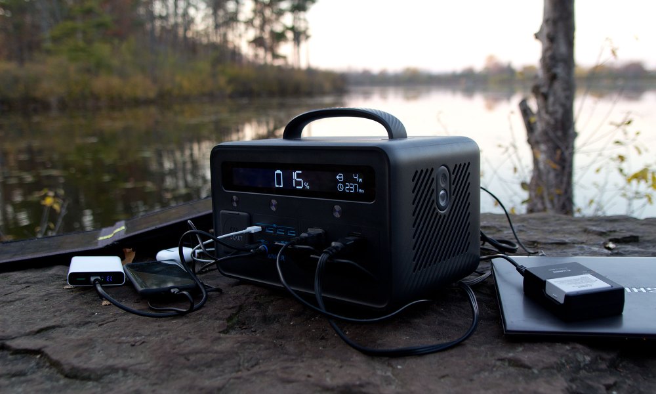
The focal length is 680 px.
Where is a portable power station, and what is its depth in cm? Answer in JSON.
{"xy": [352, 202], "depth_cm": 69.7}
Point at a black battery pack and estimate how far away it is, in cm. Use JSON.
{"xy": [573, 291], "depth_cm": 65.1}
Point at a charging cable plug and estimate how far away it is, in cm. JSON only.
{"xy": [344, 244], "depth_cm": 68.4}
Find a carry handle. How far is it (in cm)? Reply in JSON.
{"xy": [346, 111], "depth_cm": 76.9}
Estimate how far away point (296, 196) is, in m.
0.75
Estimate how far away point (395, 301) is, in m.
0.69
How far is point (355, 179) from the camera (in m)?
0.69
